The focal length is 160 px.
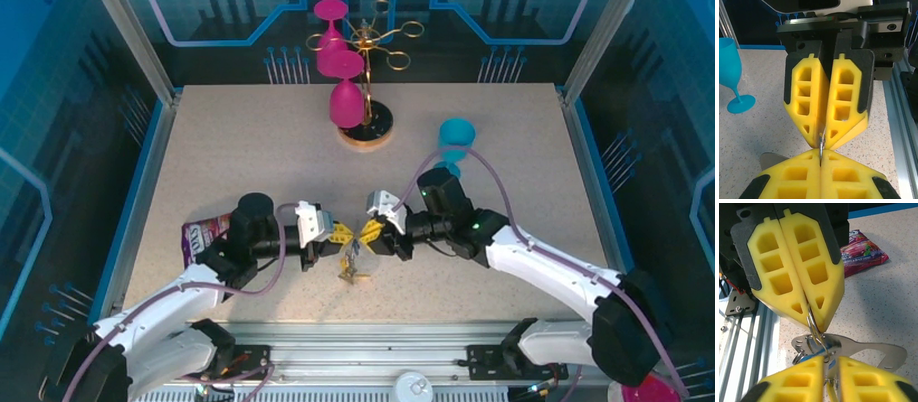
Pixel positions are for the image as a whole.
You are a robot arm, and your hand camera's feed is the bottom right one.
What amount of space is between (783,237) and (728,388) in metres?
0.288

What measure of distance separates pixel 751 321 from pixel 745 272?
288 millimetres

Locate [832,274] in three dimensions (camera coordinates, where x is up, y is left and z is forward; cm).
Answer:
(1.5, -0.7, 8.6)

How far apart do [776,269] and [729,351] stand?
0.287 m

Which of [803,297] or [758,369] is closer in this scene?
[803,297]

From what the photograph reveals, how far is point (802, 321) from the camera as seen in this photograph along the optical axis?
0.084m

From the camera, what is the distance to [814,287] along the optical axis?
86mm

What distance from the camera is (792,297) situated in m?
0.085

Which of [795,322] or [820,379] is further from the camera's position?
[795,322]

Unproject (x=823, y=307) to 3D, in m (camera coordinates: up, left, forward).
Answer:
(-0.003, -0.003, 0.085)

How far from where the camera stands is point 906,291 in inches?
13.02

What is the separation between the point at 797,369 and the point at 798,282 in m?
0.043

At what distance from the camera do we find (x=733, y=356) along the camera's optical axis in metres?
0.308

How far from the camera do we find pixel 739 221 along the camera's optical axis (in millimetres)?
104

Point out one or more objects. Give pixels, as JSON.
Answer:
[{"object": "blue key", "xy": [805, 358]}, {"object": "flat silver plate", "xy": [874, 347]}, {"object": "keyring", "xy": [814, 329]}]

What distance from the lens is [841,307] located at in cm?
33.5

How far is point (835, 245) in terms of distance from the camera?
0.287 ft
